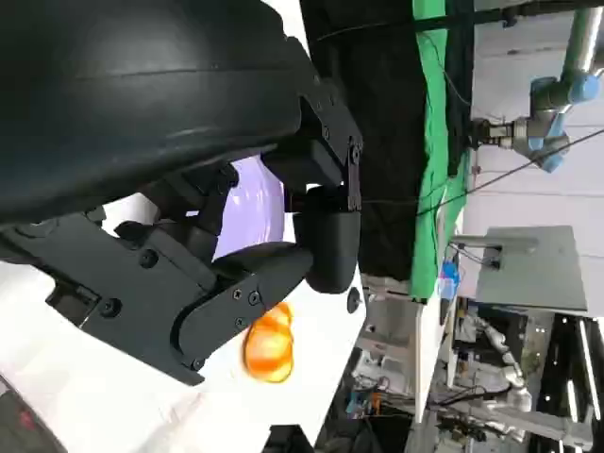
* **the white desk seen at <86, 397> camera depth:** 0.28 meters
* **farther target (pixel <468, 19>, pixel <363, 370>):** pixel <363, 370>
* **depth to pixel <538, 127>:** 1.15 meters
